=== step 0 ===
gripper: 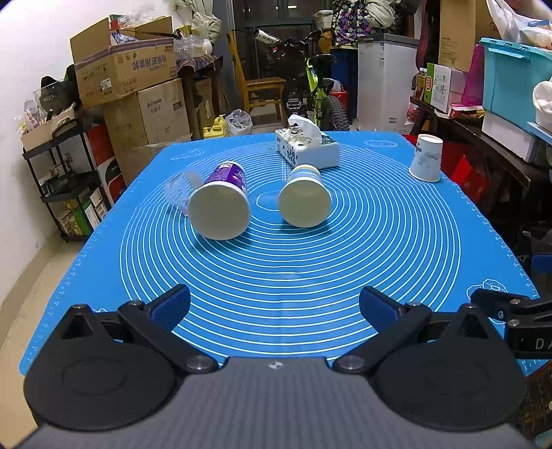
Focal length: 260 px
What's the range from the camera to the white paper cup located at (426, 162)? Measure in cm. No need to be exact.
about 41 cm
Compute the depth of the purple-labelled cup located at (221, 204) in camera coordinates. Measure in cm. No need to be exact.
about 31 cm
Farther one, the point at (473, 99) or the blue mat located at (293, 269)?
the point at (473, 99)
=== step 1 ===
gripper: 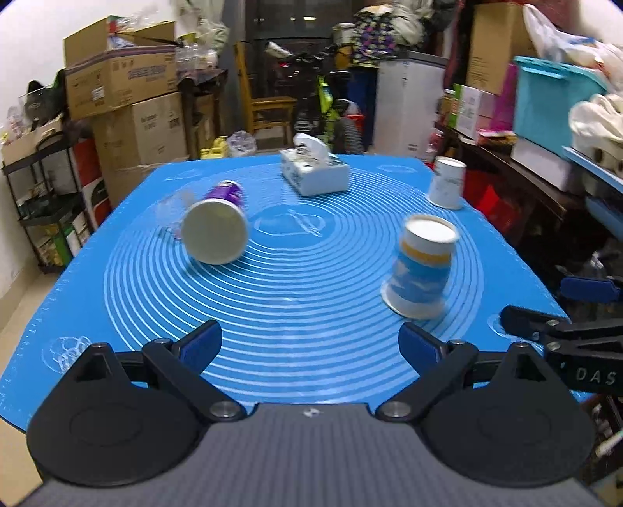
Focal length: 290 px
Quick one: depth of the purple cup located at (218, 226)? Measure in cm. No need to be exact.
about 31 cm
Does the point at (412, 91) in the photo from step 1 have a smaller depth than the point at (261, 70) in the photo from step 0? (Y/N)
Y
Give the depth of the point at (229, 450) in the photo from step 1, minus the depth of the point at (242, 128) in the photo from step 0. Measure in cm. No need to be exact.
-176 cm
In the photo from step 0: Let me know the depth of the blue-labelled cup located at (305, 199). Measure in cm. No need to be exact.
about 32 cm
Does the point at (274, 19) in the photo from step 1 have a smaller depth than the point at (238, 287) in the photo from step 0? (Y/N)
N
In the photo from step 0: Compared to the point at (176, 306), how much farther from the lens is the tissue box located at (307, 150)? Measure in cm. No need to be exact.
about 32 cm
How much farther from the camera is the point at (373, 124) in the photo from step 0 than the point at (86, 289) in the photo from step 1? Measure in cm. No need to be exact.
129 cm
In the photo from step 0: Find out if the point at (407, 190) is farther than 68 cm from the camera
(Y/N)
N
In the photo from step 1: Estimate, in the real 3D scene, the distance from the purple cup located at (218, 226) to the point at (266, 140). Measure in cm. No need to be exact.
about 235 cm
